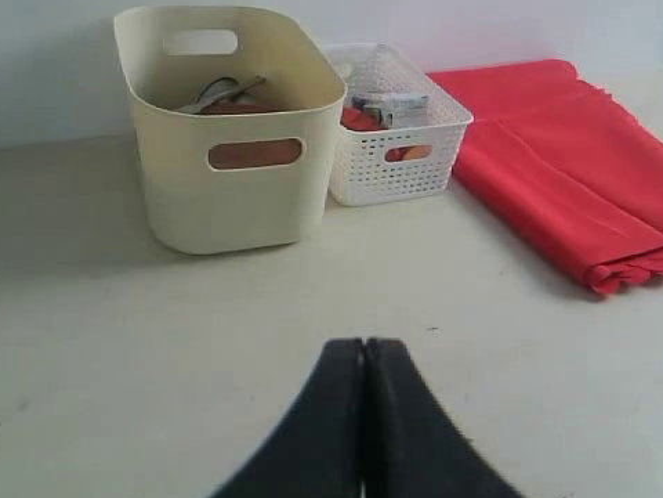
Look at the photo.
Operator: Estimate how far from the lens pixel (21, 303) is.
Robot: Approximately 54.0 cm.
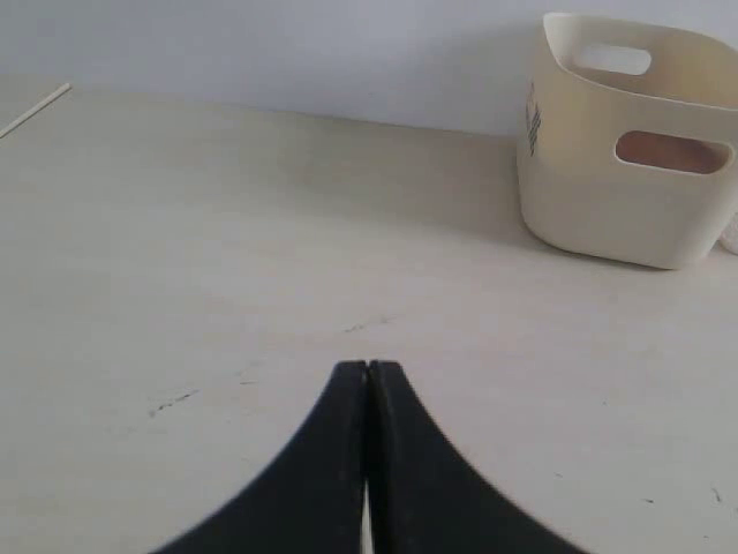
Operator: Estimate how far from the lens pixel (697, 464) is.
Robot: Approximately 31.9 cm.
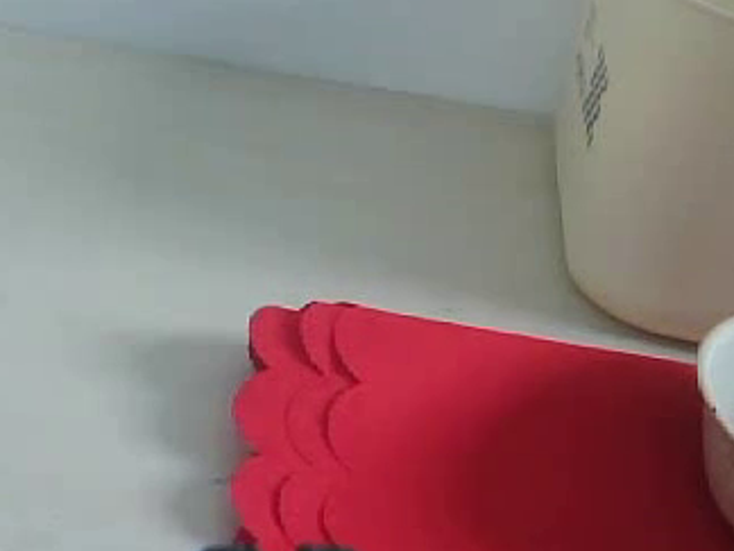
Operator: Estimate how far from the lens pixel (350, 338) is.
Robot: Approximately 42.0 cm.
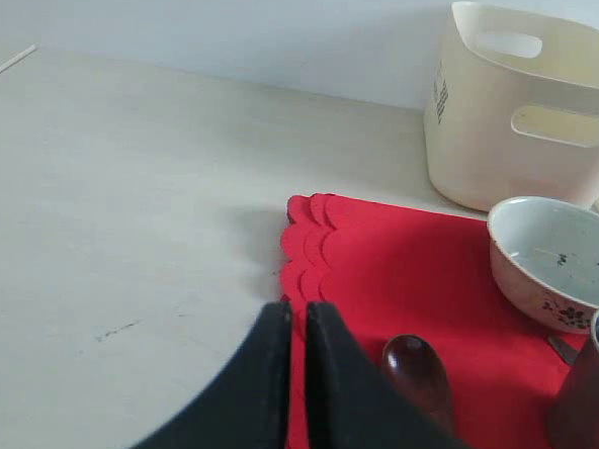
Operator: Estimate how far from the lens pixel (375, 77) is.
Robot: Approximately 63.3 cm.
